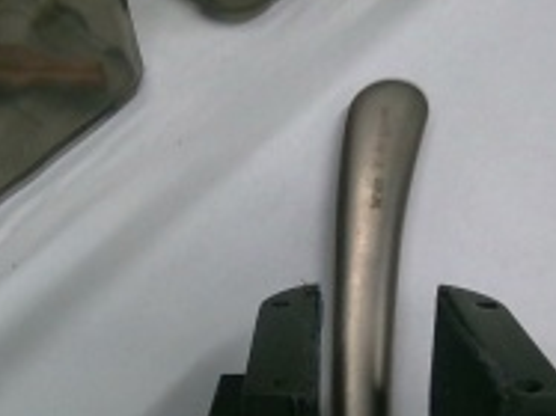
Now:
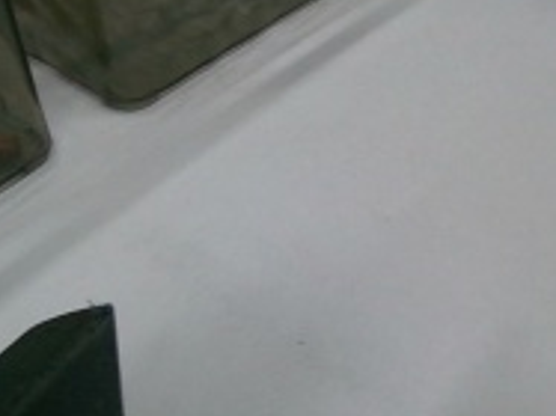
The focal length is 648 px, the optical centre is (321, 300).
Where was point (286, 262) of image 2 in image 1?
[456, 236]
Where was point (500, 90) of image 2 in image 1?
out of view
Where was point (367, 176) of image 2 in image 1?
[546, 114]
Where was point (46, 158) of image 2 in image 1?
[137, 91]
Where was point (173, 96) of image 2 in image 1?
[288, 2]
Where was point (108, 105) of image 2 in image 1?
[208, 15]
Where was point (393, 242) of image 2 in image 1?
out of view
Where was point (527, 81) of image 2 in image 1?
out of view
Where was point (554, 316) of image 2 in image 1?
out of view
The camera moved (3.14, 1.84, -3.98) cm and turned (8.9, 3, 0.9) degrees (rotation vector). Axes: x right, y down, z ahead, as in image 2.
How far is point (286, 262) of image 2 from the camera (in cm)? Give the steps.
Match in image 1: (456, 236)
Lens distortion: small
Without the rotation = (456, 236) rotated by (-8.9, -3, -0.9) degrees = (420, 335)
Parallax in x = 420 − 286 = 134 px
Pixels from centre = 420 − 321 = 99 px
Depth = (focal length × move right − pixels from centre × move ahead) / parallax = (648 × 3.14 − 99 × (-3.98)) / 134 = (2034.72 − (-394.02)) / 134 = 2428.74 / 134 = 18.1 cm
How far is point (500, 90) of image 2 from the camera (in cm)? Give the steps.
Match in image 1: out of view, so can't triangulate
Estimated depth ≈ 24.0 cm
